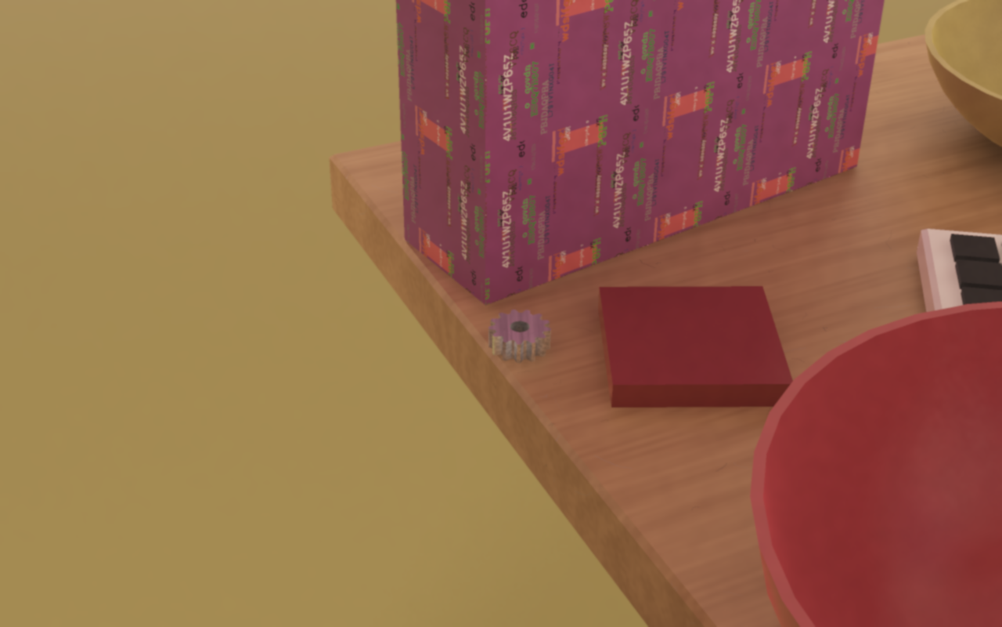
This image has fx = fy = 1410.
**Question:** Tell me the distance from the camera to point (x=845, y=483). Round it.
**Answer:** Approx. 38cm.

**Question:** Which has the larger distance to the camera, point (x=299, y=255) or point (x=918, y=253)?
**Answer:** Point (x=299, y=255).

**Question:** What distance separates the tile at (x=691, y=347) from the camera? Round it.
**Answer:** Approx. 48cm.

**Question:** In this photo, does point (x=418, y=574) lie less than 76cm from the point the shot was taken from? Yes or no?
**Answer:** No.

